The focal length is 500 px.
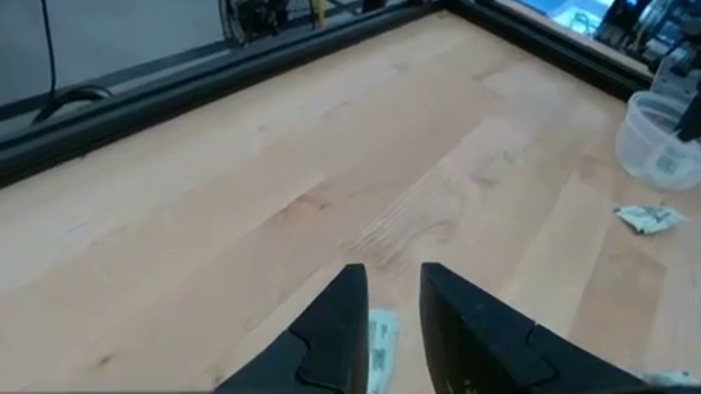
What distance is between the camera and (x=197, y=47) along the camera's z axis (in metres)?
2.067

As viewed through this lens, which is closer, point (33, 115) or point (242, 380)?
point (242, 380)

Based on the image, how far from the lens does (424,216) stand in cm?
35.7

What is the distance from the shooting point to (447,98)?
49.5 centimetres

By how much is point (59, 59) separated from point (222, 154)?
5.814 feet

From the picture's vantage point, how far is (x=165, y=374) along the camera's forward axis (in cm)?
22.7

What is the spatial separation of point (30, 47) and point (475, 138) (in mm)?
1892

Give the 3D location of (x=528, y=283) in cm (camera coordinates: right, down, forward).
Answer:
(11.8, 5.7, 33.5)

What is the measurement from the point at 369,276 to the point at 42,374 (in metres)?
0.172

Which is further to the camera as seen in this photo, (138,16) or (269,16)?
(138,16)

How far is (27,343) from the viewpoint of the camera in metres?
0.220

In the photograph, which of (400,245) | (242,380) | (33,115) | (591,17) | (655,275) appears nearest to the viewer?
(242,380)

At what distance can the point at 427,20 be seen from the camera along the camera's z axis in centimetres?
63.7

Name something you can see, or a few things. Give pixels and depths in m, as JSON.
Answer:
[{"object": "packet", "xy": [380, 351], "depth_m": 0.262}]

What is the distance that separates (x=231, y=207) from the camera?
313 mm

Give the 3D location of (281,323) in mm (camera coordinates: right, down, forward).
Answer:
(-36, 66, 263)

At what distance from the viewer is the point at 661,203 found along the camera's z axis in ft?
1.501

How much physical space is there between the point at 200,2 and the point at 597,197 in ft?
7.688
